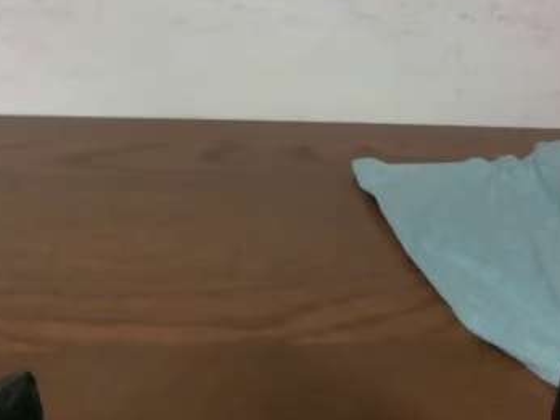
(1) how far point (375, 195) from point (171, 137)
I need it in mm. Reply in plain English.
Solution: Best guess: 228 mm.
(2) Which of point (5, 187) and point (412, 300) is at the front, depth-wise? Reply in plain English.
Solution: Pretty sure it's point (412, 300).
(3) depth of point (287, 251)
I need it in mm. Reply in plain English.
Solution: Its depth is about 407 mm.
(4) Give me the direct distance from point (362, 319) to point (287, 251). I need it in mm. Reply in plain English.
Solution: Around 86 mm, point to point.
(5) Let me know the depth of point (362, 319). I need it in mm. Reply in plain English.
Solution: The depth is 350 mm.
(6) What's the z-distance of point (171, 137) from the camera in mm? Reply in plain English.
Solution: Maybe 559 mm.
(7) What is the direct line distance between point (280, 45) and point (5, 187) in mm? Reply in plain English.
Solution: About 309 mm apart.
